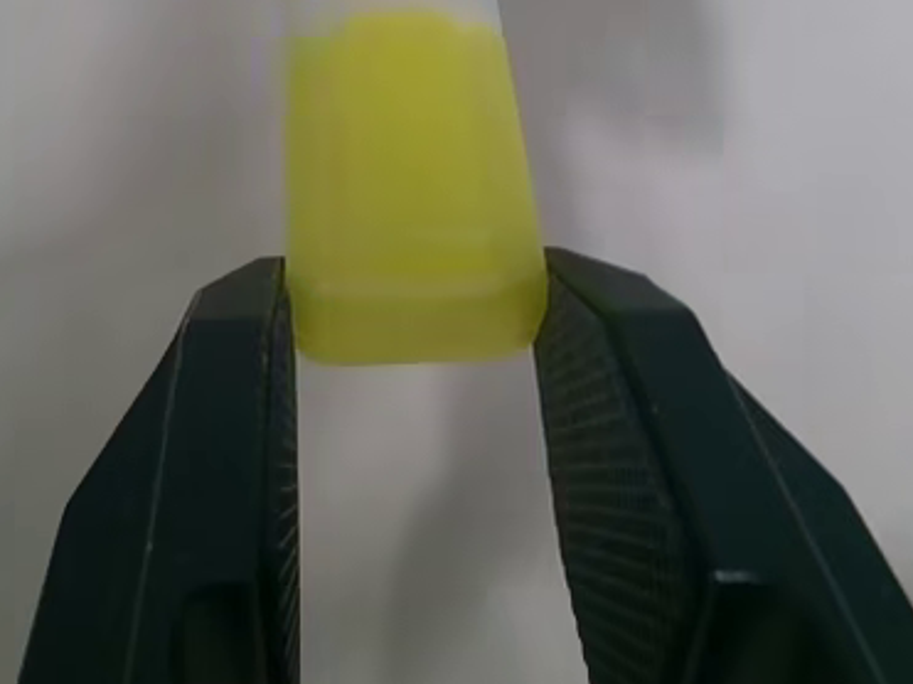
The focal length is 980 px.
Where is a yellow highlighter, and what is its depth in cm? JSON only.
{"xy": [414, 244], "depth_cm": 9.0}
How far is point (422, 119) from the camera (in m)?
0.096
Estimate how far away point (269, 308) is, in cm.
8.0
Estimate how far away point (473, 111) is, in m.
0.097
